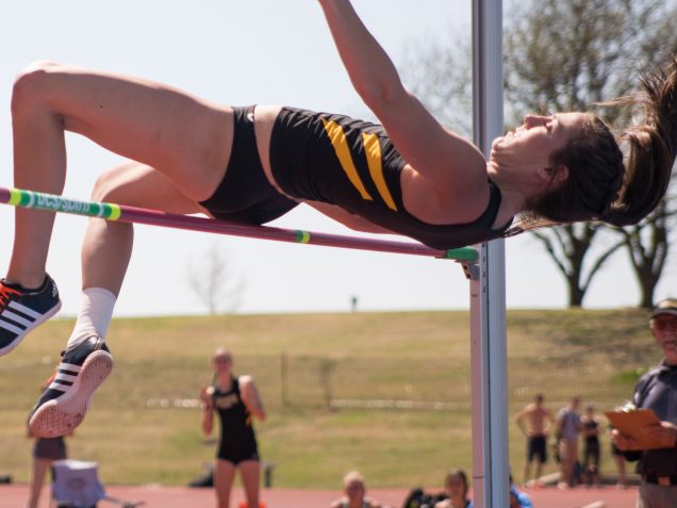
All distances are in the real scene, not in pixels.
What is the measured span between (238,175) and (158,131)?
25 cm

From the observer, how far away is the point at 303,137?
3119mm

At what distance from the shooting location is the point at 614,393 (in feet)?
74.4

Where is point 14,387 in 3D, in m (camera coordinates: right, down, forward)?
(-7.28, 2.99, 26.92)

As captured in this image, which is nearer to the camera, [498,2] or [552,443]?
[498,2]

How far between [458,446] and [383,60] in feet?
58.2

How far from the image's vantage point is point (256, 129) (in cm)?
313

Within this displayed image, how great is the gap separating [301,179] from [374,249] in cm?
78

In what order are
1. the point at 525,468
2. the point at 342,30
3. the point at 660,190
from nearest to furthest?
the point at 342,30 < the point at 660,190 < the point at 525,468

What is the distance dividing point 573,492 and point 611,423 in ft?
38.6

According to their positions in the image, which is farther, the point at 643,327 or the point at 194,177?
the point at 643,327

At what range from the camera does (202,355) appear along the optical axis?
28540 mm

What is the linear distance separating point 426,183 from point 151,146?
2.31 ft

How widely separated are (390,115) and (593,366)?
22.7 metres

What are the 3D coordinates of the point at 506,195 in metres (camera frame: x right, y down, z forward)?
(0.45, -0.16, 3.24)

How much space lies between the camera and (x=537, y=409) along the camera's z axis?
57.6 feet

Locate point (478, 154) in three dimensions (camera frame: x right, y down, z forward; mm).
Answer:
(352, -249, 3028)

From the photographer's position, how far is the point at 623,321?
28.9 m

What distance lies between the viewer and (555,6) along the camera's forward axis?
26397 millimetres

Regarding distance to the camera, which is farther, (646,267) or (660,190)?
(646,267)

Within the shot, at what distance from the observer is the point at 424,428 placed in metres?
21.7

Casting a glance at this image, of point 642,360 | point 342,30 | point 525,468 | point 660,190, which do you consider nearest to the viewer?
point 342,30

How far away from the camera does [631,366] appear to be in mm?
24338
